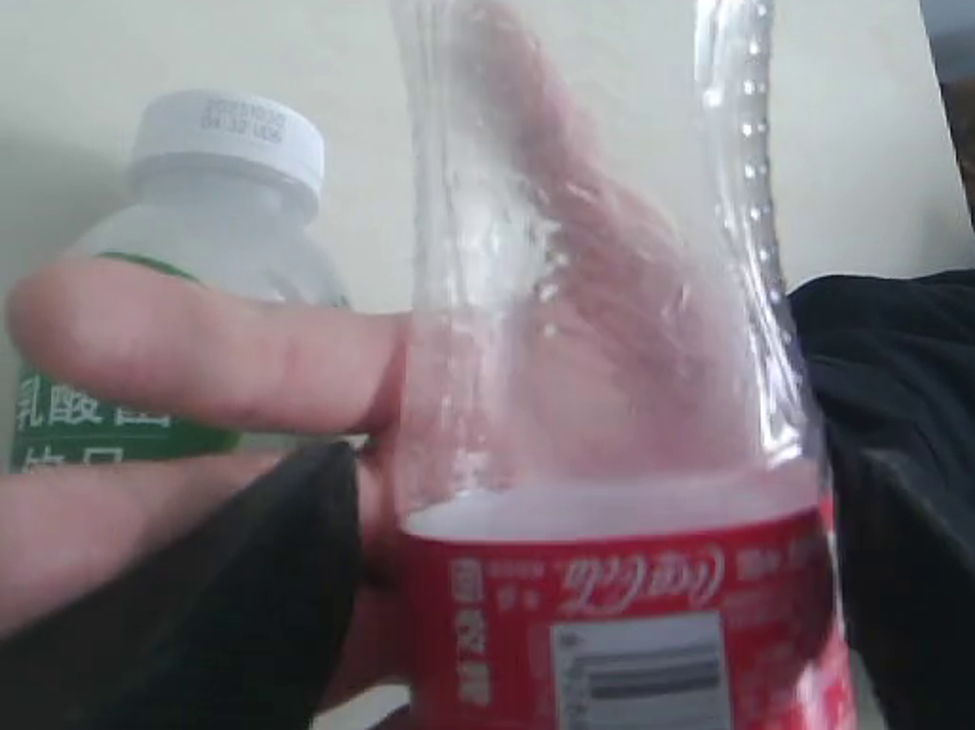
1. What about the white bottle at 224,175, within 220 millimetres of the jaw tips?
yes
